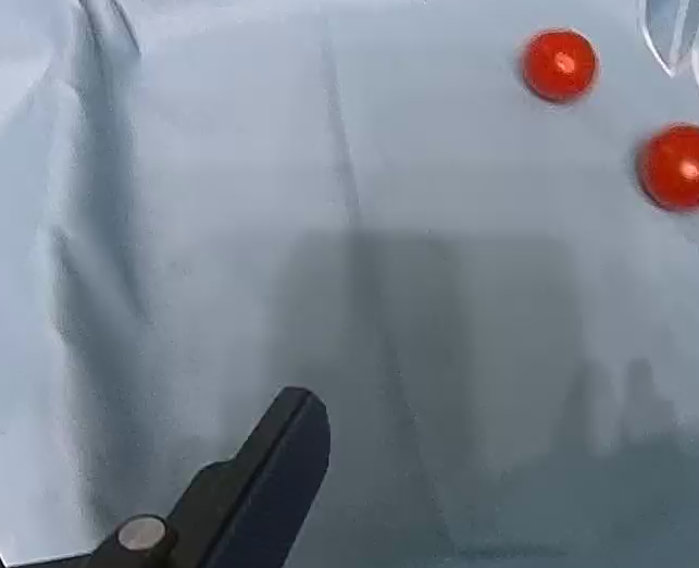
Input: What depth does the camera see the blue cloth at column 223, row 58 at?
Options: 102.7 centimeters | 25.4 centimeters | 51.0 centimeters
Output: 25.4 centimeters
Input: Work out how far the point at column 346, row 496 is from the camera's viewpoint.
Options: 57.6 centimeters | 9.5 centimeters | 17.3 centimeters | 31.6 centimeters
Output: 17.3 centimeters
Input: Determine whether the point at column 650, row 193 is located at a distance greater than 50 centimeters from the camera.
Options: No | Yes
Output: No
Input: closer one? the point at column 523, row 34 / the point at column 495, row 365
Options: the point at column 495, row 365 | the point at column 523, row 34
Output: the point at column 495, row 365
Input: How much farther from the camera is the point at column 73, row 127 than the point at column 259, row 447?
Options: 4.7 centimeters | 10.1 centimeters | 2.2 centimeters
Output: 10.1 centimeters
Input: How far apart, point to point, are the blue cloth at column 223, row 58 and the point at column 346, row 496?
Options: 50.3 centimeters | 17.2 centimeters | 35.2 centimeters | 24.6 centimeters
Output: 17.2 centimeters
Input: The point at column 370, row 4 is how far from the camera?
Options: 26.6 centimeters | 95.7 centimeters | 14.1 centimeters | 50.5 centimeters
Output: 26.6 centimeters
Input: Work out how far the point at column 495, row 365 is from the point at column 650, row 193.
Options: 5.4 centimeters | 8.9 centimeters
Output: 8.9 centimeters
